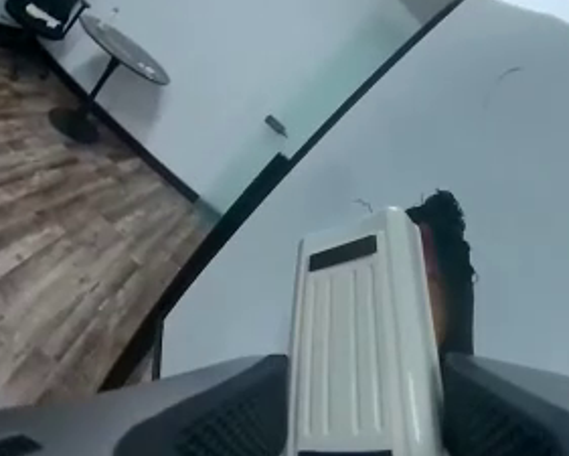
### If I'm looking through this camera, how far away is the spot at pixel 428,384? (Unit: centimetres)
7.9

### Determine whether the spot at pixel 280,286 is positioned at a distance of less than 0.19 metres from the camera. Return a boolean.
false

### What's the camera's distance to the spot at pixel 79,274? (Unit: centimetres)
142.3

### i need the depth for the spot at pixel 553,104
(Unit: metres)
0.145

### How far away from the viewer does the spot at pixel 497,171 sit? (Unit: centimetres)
16.3

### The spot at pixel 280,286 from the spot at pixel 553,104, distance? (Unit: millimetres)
266

